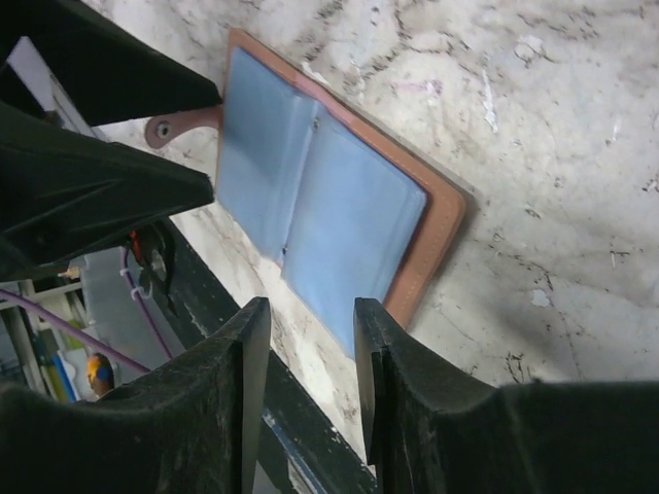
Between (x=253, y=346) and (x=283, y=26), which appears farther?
(x=283, y=26)

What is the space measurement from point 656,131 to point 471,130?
51mm

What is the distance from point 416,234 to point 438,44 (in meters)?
0.064

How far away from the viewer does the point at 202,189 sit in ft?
0.632

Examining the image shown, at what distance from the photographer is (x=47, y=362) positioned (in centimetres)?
213.0

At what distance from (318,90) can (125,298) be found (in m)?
0.508

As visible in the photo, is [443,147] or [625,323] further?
[443,147]

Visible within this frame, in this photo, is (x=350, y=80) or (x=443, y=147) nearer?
(x=443, y=147)

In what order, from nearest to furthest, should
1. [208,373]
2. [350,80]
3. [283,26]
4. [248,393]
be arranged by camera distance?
[208,373], [248,393], [350,80], [283,26]

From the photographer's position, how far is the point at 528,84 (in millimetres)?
125

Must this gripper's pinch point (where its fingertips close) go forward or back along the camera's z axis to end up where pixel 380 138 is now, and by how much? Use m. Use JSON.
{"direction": "forward", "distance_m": 0.020}

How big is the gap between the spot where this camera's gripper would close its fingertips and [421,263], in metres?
0.044

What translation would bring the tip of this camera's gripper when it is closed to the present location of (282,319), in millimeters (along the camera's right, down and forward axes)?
(-23, 25, 125)

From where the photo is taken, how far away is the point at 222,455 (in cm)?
8.1

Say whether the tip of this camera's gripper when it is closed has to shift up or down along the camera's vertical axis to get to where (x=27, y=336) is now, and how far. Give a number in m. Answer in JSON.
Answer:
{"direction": "down", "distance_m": 0.430}

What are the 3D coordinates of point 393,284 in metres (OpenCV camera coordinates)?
(0.026, 0.015, 0.177)

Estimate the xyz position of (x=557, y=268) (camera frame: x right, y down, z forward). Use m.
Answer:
(0.068, 0.006, 0.132)

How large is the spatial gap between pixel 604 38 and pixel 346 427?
0.216 meters

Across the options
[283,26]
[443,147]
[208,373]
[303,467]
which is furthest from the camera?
[303,467]

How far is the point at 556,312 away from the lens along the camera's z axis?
0.136 m

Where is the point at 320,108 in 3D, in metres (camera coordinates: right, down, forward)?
(-0.004, -0.059, 0.192)

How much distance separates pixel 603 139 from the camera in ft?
0.374

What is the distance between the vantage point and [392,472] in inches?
2.90

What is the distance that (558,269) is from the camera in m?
0.132

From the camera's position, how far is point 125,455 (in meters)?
0.050

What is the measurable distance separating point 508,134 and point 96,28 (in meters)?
0.186

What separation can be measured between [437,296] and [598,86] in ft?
0.291
